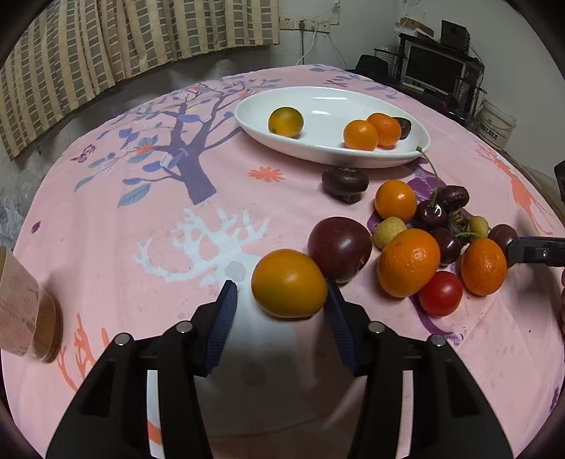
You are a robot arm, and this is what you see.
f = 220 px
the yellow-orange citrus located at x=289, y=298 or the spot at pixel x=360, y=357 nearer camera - the spot at pixel x=360, y=357
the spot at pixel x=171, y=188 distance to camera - 7.6 inches
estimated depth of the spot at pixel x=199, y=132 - 10.7 inches
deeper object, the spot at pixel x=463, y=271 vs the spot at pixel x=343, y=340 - the spot at pixel x=463, y=271
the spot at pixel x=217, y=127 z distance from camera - 11.0 inches
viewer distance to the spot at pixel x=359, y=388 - 3.5 inches
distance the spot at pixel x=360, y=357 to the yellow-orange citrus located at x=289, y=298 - 1.8 inches
